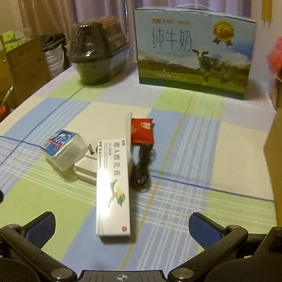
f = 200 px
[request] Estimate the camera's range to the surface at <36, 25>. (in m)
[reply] 1.474
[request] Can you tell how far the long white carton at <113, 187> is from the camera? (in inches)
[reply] 9.3
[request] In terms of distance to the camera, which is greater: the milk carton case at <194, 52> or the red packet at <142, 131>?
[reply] milk carton case
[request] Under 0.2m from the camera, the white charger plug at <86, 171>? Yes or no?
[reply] no
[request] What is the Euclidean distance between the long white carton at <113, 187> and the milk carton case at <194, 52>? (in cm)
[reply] 35.8
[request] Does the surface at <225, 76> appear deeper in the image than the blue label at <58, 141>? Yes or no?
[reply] yes
